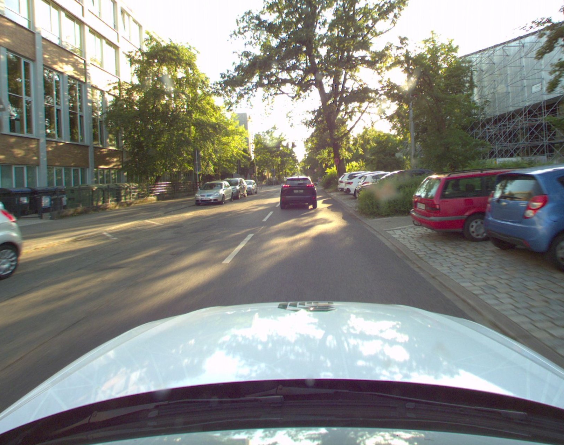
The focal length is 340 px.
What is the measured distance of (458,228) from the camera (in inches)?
280

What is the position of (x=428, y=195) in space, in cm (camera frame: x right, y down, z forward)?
(336, -60, 758)

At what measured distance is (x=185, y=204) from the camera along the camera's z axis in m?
22.5

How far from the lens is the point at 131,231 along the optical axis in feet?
38.6

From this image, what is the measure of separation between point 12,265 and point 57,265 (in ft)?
2.46

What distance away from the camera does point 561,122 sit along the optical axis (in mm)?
17737

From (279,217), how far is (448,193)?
7.09m

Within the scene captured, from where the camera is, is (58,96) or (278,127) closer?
(58,96)

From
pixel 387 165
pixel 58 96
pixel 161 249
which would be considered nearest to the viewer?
pixel 161 249

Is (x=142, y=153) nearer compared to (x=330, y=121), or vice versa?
(x=142, y=153)

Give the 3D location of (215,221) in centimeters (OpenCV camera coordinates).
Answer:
(-246, -10, 1297)

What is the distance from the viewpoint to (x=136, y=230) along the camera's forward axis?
11840 mm

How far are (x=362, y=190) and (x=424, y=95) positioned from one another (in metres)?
6.71

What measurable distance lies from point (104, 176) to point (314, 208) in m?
19.1

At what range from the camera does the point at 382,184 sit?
44.0 feet

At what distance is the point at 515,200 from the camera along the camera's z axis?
5.17 meters

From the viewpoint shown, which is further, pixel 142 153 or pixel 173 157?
pixel 142 153

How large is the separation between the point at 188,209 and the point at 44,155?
959cm

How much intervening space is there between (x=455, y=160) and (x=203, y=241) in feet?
48.9

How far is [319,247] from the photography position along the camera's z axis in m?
7.30

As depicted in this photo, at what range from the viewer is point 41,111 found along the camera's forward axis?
20.1m

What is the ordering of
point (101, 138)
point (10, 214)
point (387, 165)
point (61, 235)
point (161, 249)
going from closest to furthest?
point (10, 214) → point (161, 249) → point (61, 235) → point (101, 138) → point (387, 165)

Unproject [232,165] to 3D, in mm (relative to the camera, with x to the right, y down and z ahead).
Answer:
(-5807, -6787, 40092)
